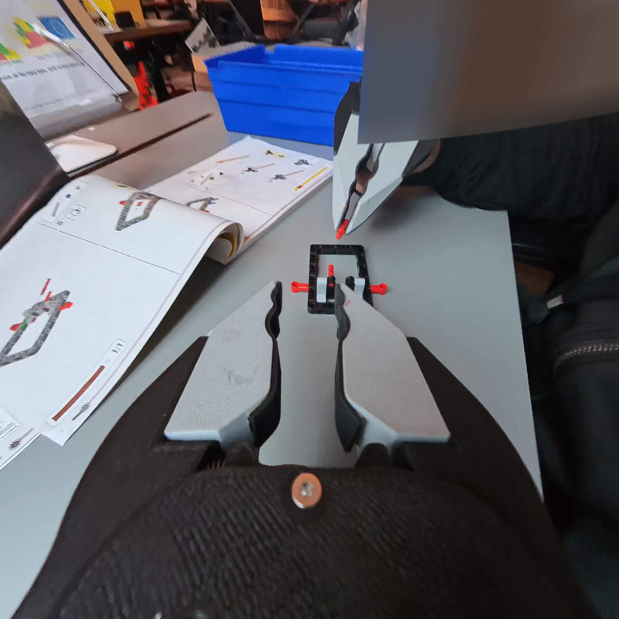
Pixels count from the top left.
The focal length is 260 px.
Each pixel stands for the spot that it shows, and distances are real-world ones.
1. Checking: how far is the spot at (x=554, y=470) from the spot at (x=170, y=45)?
Around 100.6 inches.
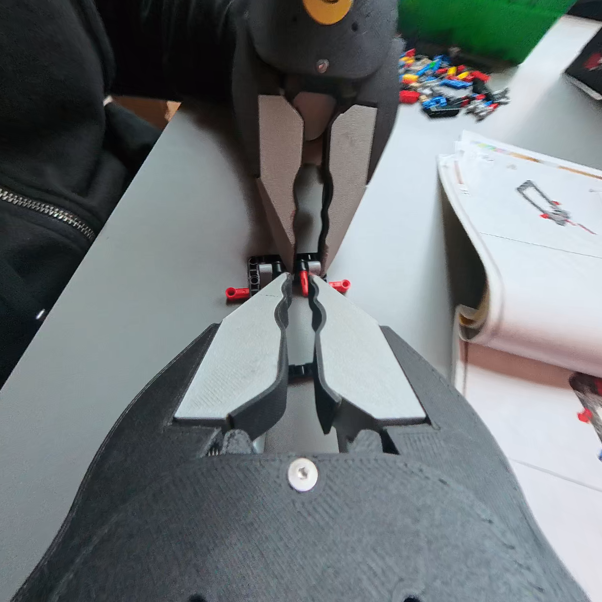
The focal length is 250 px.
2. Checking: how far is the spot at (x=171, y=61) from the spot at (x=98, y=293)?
Around 8.9 inches.
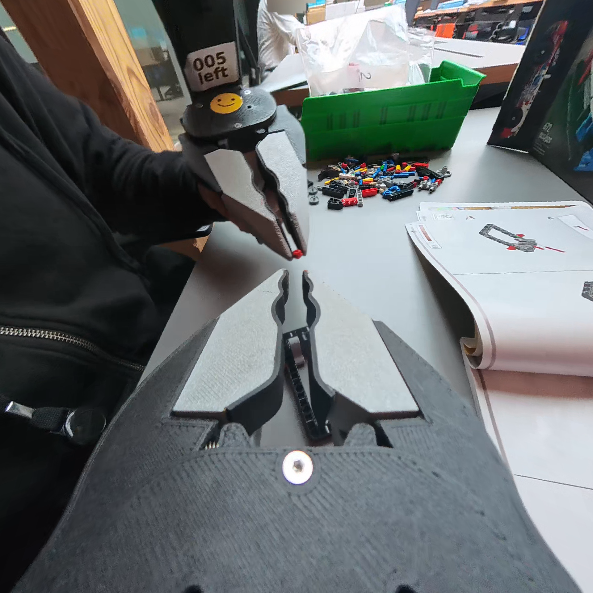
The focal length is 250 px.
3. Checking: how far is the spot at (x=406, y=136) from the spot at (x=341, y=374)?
Around 20.7 inches.
